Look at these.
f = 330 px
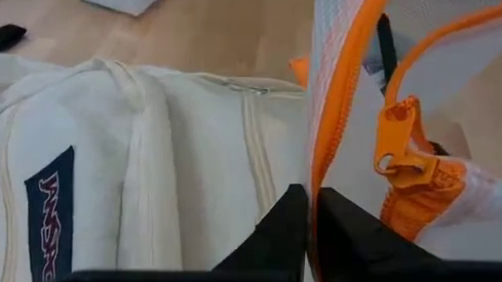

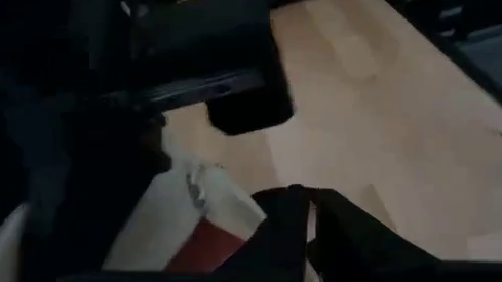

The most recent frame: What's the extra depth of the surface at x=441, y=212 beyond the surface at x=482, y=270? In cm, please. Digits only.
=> 24.9
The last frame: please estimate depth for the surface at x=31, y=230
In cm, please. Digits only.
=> 10.9
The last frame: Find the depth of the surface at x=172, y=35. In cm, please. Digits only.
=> 10.6
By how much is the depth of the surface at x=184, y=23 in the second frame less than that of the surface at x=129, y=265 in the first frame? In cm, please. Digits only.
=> 4.1
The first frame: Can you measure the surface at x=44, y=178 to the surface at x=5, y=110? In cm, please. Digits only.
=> 9.5
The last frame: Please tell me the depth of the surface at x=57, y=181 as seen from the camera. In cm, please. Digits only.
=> 11.3
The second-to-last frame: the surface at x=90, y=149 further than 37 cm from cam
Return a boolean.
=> false
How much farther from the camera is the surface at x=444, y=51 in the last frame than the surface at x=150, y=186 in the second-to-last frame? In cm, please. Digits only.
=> 25.0
